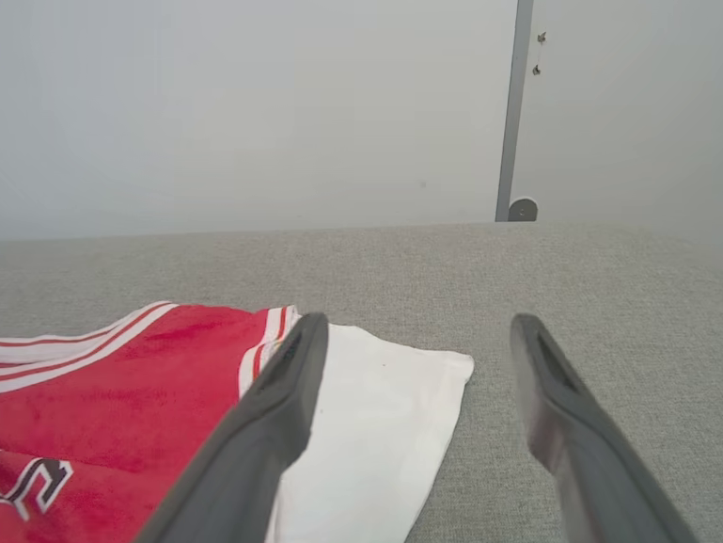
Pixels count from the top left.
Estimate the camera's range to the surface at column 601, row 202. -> The surface at column 601, row 202 is at a depth of 25.9in.
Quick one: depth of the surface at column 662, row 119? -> The surface at column 662, row 119 lies at roughly 22.9in from the camera.
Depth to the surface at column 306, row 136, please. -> The image puts the surface at column 306, row 136 at a depth of 22.0in.
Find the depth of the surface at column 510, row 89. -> The camera depth at the surface at column 510, row 89 is 20.3in.
